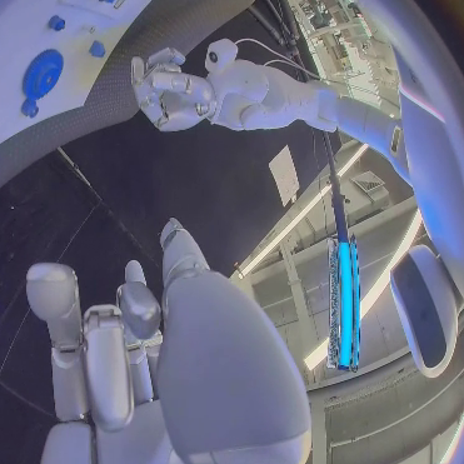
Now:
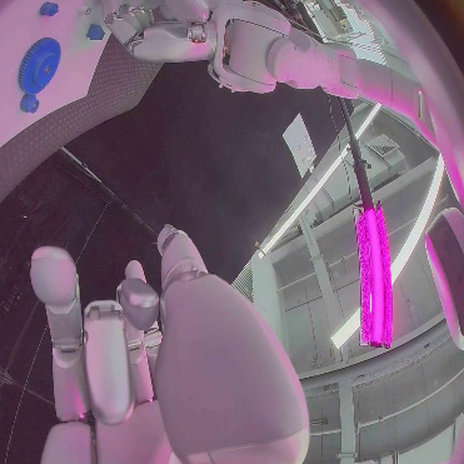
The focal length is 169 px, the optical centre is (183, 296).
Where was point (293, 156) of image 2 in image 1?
[277, 185]
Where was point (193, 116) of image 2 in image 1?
[185, 135]
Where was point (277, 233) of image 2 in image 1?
[258, 255]
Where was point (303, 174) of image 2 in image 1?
[285, 203]
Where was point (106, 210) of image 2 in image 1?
[93, 214]
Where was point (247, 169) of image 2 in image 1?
[231, 192]
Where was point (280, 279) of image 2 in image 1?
[259, 300]
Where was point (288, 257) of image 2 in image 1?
[267, 279]
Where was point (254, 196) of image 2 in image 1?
[236, 219]
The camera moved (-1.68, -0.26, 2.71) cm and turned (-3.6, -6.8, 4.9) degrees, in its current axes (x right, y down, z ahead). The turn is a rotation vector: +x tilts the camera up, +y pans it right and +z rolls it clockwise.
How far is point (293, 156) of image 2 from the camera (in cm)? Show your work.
Same point in image 1: (277, 185)
Lens distortion: too large to triangulate
Depth: about 84.0 cm
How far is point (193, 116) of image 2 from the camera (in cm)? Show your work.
Same point in image 1: (185, 135)
Lens distortion: too large to triangulate
Depth: about 68.9 cm
